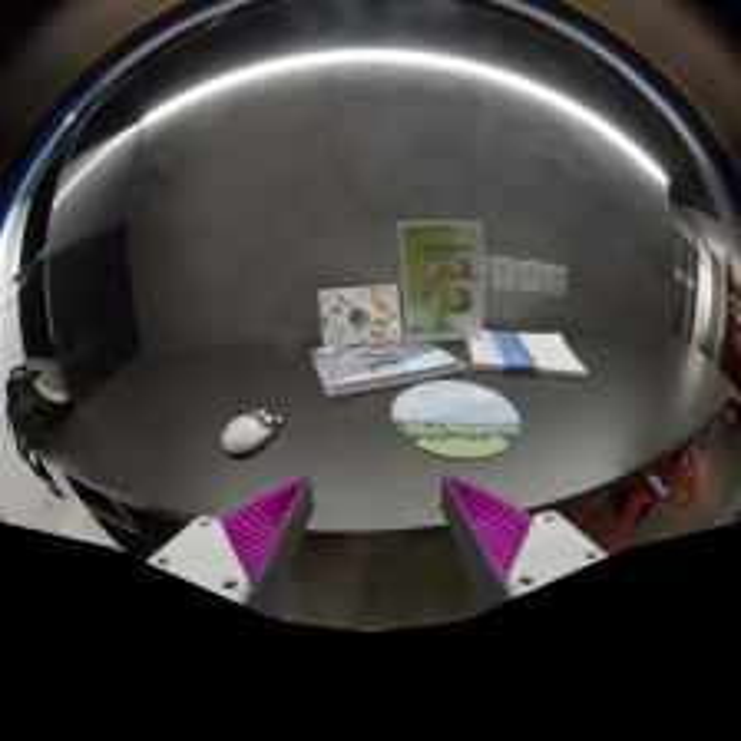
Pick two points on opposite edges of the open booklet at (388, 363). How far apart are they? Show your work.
Real size ≈ 30.8 cm
Opposite edges: (317, 374), (452, 355)
Size in pixels = √((452 − 317)² + (374 − 355)²) = 136 px
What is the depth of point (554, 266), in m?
0.740
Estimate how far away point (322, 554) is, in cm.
105.2
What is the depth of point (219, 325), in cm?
79.3
